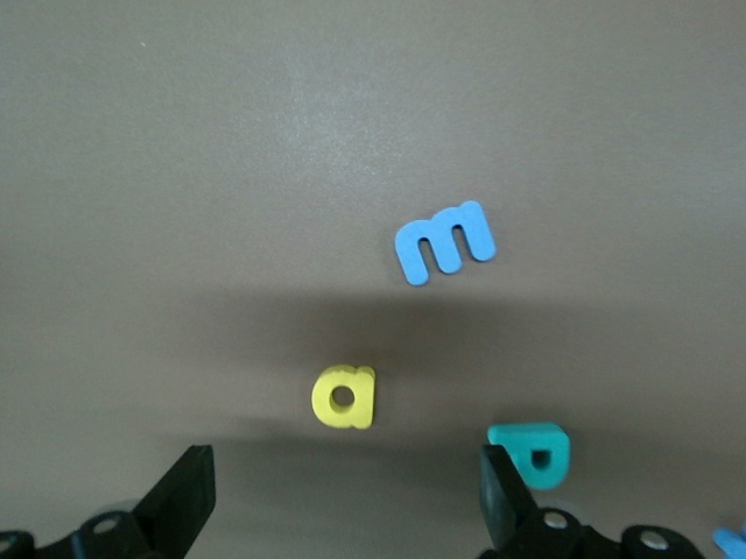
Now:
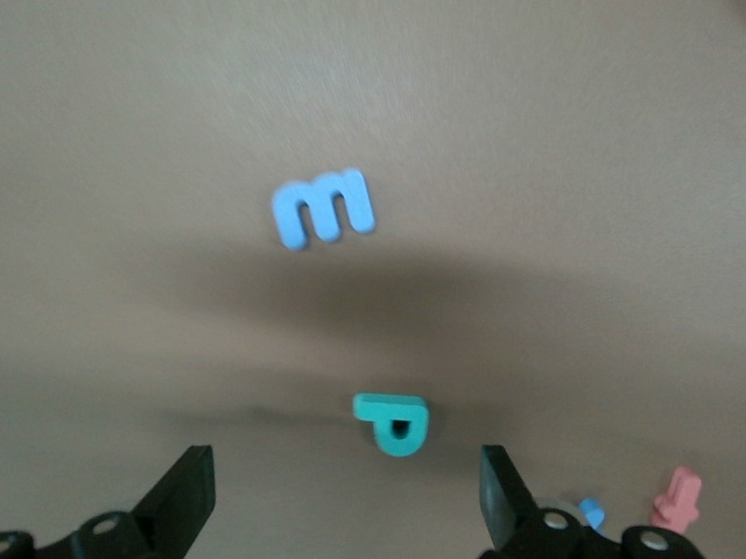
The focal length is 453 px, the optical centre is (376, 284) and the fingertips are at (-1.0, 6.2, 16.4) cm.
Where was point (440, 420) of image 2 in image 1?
[580, 448]
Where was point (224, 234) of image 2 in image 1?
[346, 278]
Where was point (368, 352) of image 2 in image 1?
[498, 382]
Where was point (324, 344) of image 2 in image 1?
[451, 378]
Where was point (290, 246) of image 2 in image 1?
[413, 282]
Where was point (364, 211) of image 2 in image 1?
[485, 240]
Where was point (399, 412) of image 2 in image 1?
[539, 442]
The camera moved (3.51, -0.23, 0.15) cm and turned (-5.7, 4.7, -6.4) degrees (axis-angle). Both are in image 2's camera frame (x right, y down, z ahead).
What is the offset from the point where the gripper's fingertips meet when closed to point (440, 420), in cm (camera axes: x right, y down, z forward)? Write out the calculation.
Same point in image 1: (580, 448)
Lens distortion: small
Corrected for the turn = (580, 448) rotated by (5.7, -4.7, 6.4) degrees = (516, 413)
Parallax in x = 516 - 440 = 76 px
Pixels from centre = 516 - 376 = 140 px
Depth = (focal length * move right - pixels from centre * move ahead) / parallax = (453 * 3.51 - 140 * 0.15) / 76 = (1590.03 - 21) / 76 = 1569.03 / 76 = 20.6 cm
Right of the camera = (x - centre x) * depth / focal length = (440 - 376) * 20.6 / 453 = 2.9 cm
Down from the camera = (y - centre y) * depth / focal length = (420 - 284) * 20.6 / 453 = 6.2 cm
From the fingertips = (right, down, depth) - fingertips = (2.9, 6.2, 20.6) - (-1.0, 6.2, 16.4) = (3.9, 0.0, 4.2) cm
If I closed now, would that point be between the fingertips? no
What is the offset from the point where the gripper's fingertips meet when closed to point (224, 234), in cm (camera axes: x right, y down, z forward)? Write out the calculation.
Same point in image 1: (346, 278)
Lens distortion: small
Corrected for the turn = (346, 278) rotated by (5.7, -4.7, 6.4) degrees = (312, 227)
Parallax in x = 312 - 224 = 88 px
Pixels from centre = 312 - 376 = -64 px
Depth = (focal length * move right - pixels from centre * move ahead) / parallax = (453 * 3.51 - (-64) * 0.15) / 88 = (1590.03 - (-9.6)) / 88 = 1599.63 / 88 = 18.2 cm
Right of the camera = (x - centre x) * depth / focal length = (224 - 376) * 18.2 / 453 = -6.1 cm
Down from the camera = (y - centre y) * depth / focal length = (234 - 284) * 18.2 / 453 = -2.0 cm
From the fingertips = (right, down, depth) - fingertips = (-6.1, -2.0, 18.2) - (-1.0, 6.2, 16.4) = (-5.1, -8.2, 1.8) cm
If I closed now, would that point be between the fingertips? no
